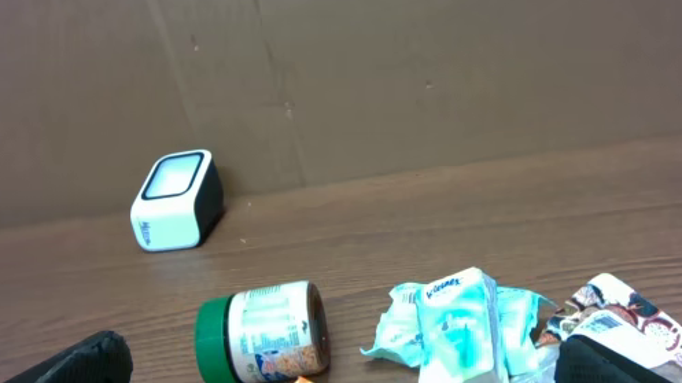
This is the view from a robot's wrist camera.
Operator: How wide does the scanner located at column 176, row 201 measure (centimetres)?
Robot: 11.5 centimetres
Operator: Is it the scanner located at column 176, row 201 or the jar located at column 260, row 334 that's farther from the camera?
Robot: The scanner
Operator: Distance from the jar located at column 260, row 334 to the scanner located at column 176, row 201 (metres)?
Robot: 0.298 metres
